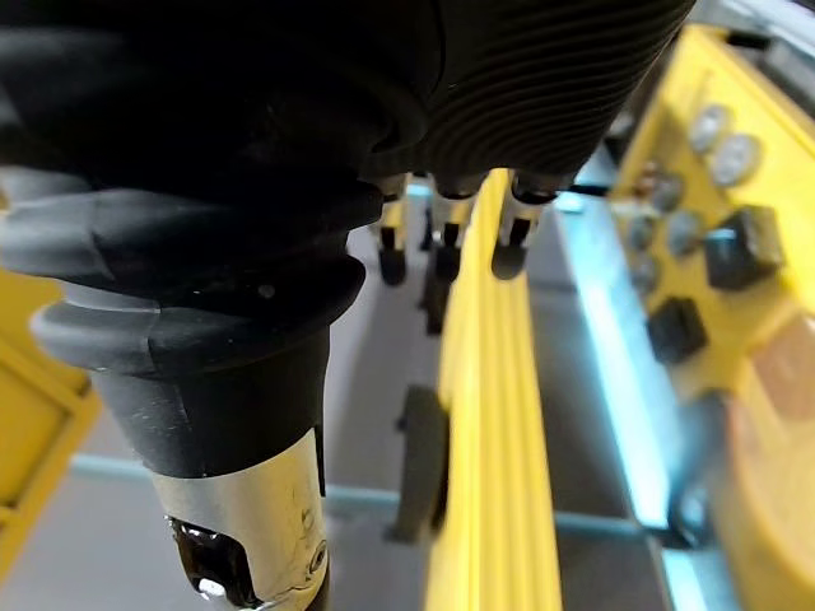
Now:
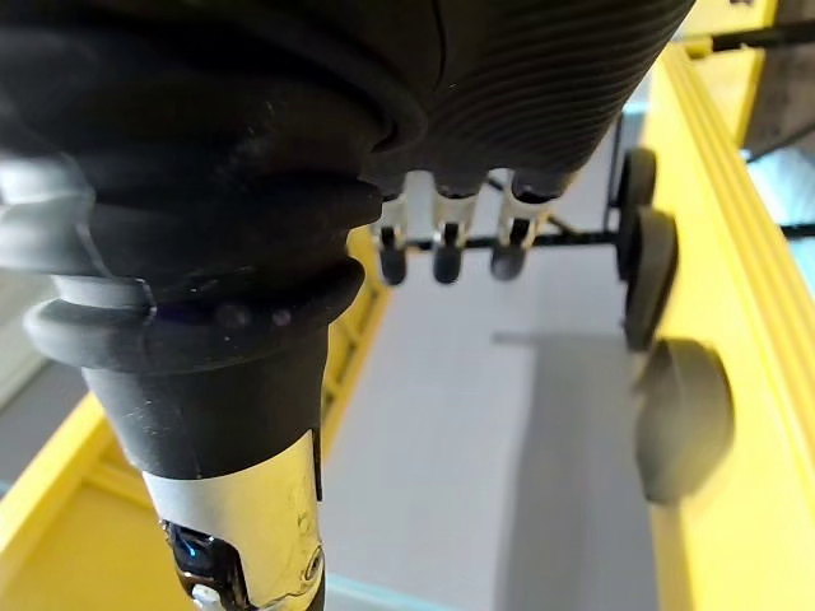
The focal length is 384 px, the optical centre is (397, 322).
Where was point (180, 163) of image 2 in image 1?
on the gripper
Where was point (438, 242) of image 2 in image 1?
on the gripper
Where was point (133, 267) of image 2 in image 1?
on the gripper
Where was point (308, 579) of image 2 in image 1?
on the gripper
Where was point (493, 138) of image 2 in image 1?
on the gripper
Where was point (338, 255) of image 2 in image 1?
on the gripper
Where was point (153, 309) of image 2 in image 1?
on the gripper
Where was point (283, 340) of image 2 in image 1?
on the gripper
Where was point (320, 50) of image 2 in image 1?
on the gripper
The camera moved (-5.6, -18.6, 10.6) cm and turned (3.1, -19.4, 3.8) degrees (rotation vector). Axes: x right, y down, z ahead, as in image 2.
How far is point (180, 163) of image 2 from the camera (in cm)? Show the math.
In image 1: it moves with the camera, so can't triangulate
Depth by eye ≈ 5.0 cm
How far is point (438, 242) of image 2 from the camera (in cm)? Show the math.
In image 1: it moves with the camera, so can't triangulate
Depth by eye ≈ 18.2 cm
